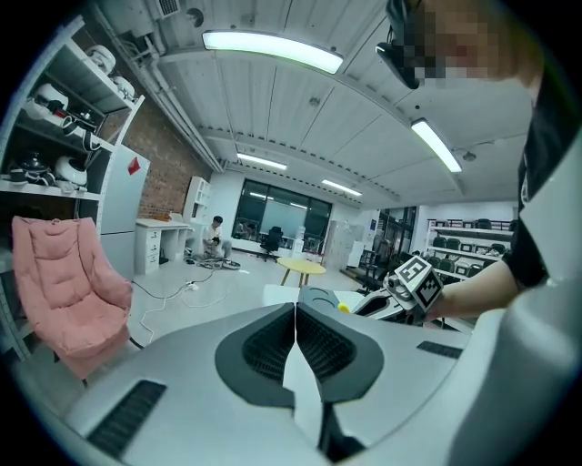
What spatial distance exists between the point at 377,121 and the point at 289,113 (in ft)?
4.521

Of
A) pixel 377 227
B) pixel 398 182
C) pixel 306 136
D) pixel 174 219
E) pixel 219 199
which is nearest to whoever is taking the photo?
pixel 306 136

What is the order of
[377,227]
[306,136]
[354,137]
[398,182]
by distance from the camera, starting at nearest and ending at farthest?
[354,137] → [306,136] → [398,182] → [377,227]

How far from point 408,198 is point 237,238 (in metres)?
5.699

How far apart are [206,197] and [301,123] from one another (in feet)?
10.963

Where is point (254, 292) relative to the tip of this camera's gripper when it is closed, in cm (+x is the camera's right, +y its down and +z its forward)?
(-67.6, 89.5, 203.7)

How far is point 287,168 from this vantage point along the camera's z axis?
395.8cm

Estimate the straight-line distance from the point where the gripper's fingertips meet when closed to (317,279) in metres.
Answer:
3.658

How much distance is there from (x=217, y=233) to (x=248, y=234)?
5.713 feet

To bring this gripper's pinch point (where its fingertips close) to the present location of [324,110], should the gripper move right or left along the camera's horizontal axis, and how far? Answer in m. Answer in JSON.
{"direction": "right", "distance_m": 0.439}

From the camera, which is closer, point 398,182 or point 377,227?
point 398,182

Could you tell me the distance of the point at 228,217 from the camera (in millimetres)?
4381

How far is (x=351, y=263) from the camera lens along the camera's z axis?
5142mm

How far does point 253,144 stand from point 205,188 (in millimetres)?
1942

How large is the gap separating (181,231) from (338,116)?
3.553 m

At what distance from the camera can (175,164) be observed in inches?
86.64

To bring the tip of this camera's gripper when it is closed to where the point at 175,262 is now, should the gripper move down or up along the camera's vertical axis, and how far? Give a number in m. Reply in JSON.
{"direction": "down", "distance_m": 0.470}

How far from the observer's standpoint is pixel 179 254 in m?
2.336

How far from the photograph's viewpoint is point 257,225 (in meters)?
4.600

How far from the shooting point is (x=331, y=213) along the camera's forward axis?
4925 millimetres

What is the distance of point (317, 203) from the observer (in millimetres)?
4907

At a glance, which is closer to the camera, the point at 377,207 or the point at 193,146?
the point at 193,146

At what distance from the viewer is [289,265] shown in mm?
1504

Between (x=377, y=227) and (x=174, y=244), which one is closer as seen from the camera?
(x=174, y=244)

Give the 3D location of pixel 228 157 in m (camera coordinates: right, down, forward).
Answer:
(-2.076, -2.503, 3.764)

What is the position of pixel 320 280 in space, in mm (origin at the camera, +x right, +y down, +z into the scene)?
(704, 1205, 3542)

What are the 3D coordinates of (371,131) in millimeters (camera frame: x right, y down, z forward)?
(1247, -1689, 1730)
